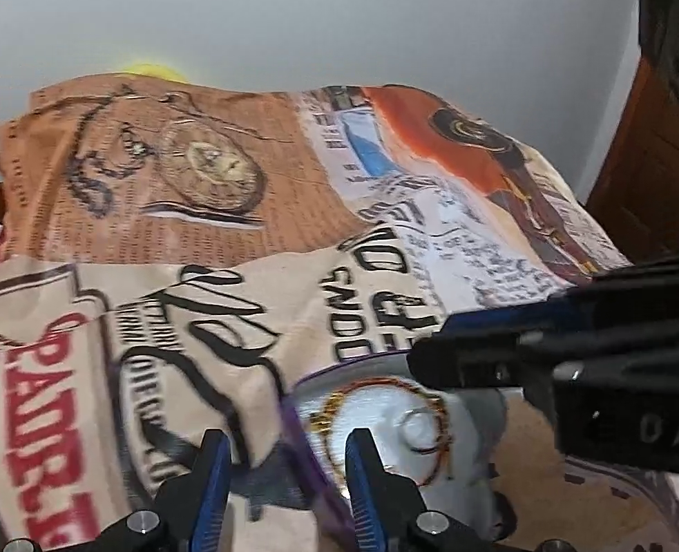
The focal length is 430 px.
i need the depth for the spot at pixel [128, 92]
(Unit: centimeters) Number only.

42.0

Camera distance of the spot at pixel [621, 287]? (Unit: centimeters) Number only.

12.1

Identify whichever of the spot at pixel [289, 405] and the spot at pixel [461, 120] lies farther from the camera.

spot at pixel [461, 120]

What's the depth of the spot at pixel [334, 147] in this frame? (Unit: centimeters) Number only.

59.8

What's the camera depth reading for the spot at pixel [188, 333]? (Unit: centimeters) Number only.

21.7

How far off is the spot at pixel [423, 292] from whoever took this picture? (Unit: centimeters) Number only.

27.6

